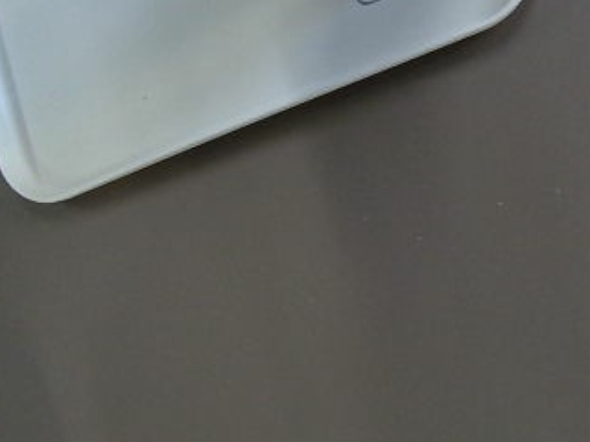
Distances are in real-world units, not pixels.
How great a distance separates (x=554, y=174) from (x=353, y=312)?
11.7cm

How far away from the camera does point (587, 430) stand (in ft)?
1.199

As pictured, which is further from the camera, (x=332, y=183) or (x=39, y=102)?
(x=39, y=102)

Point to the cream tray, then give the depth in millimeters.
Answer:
(174, 23), 457 millimeters

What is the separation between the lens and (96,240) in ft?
1.563

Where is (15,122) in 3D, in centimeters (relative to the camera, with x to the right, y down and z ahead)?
(-15.3, -5.4, 49.6)

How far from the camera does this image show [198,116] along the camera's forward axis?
17.65 inches

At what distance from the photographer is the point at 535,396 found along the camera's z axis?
0.375 m

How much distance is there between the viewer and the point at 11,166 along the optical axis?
1.606ft

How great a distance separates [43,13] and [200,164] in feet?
0.422

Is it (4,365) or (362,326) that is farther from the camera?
(4,365)

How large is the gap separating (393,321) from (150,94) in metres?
0.176

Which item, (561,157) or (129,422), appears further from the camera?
(129,422)

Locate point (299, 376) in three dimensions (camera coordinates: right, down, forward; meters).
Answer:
(0.002, 0.078, 0.425)

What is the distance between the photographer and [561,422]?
370 mm

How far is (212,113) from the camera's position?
0.445 m

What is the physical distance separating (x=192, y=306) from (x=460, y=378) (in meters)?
0.146

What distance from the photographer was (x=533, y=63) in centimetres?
38.0
